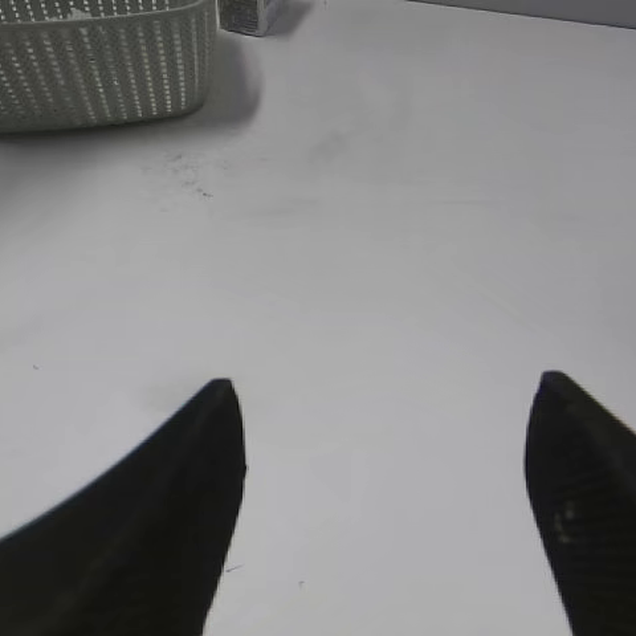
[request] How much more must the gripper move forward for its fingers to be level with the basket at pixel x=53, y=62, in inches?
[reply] 13 in
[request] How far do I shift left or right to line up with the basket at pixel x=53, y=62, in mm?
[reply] left by 204 mm
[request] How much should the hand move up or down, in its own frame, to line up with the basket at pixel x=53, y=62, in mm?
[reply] up by 35 mm
